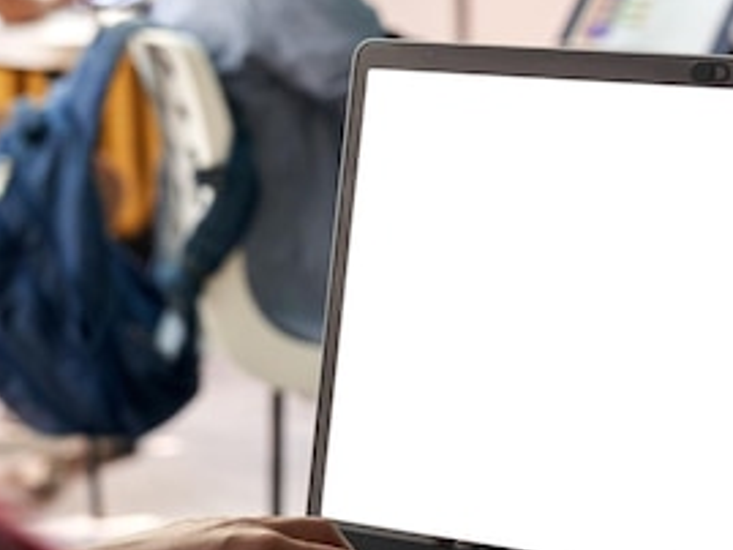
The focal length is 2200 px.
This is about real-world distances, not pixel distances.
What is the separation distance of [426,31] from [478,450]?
481cm

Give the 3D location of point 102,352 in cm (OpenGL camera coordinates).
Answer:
(-34, -10, -284)

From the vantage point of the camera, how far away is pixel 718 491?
1.03 metres

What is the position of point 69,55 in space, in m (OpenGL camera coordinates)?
(-0.49, 0.36, -3.70)

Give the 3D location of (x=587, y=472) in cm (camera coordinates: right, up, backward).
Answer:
(11, -10, -106)

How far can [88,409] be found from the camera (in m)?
2.87

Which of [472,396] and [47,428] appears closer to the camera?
[472,396]

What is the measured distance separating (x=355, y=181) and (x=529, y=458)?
175mm

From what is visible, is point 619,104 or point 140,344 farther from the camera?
point 140,344

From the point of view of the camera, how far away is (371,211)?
44.8 inches

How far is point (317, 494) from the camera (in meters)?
1.15

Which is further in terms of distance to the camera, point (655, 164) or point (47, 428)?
point (47, 428)

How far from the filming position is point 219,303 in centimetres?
266

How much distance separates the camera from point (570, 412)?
107 cm

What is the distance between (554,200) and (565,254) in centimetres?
3

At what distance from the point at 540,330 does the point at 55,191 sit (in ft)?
6.02

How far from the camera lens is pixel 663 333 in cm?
105

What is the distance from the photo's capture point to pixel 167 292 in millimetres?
2782

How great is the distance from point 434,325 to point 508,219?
2.6 inches

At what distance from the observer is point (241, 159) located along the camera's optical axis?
2.62 metres

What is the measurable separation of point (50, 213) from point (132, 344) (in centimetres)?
20
